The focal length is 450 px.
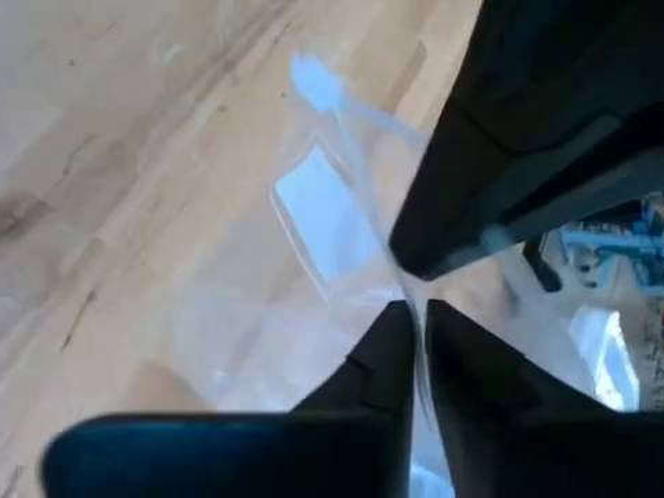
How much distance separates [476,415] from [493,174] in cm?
4.5

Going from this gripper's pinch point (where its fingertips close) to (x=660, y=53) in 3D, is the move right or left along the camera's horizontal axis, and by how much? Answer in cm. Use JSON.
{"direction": "right", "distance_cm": 3.0}

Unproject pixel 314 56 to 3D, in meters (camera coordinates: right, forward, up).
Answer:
(-0.010, 0.270, 0.116)

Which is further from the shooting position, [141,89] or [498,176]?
[141,89]

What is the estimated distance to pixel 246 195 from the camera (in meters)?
0.244

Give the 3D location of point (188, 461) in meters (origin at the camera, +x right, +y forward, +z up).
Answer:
(-0.011, 0.035, -0.016)

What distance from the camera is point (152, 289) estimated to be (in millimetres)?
212

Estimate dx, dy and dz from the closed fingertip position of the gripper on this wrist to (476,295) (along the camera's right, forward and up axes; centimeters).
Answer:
(13.1, 34.6, -3.1)

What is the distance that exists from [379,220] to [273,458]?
30.2 cm

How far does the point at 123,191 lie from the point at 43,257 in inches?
1.56

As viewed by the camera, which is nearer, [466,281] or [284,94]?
[284,94]

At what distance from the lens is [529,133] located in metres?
0.079

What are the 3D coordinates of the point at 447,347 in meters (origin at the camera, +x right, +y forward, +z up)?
(0.021, 0.081, -0.018)

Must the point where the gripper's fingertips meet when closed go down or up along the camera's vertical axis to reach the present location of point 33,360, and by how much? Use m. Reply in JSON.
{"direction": "down", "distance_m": 0.025}

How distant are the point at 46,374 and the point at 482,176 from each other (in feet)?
0.596

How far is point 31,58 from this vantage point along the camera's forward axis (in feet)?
0.560

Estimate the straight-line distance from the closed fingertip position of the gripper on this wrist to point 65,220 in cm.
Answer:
14.8

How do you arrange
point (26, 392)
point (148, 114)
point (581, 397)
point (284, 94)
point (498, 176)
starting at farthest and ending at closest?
point (284, 94), point (148, 114), point (26, 392), point (498, 176), point (581, 397)

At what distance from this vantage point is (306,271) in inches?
11.08

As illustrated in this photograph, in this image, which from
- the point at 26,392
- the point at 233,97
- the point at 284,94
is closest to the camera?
the point at 26,392

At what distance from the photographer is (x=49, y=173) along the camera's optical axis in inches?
7.00

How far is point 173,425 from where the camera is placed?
3.5 cm

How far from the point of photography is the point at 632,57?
0.065m

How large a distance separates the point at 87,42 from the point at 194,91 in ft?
0.153

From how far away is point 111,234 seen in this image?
0.196m

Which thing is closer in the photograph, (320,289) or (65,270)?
(65,270)

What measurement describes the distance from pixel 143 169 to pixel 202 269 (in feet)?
0.180
